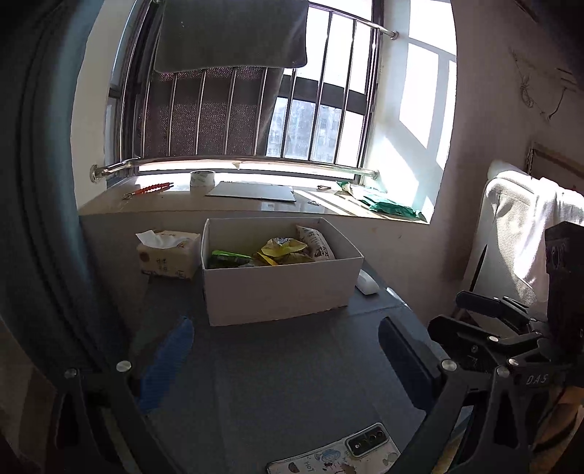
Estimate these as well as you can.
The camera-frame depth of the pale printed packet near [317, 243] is 49 centimetres.
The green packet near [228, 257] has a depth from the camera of 41 centimetres.
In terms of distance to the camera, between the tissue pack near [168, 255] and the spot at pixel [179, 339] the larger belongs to the tissue pack near [168, 255].
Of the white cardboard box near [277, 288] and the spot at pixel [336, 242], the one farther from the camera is the spot at pixel [336, 242].
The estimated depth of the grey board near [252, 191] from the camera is 71 centimetres.
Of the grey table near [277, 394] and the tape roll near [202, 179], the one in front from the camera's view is the grey table.
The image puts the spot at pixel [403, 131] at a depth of 79 centimetres.
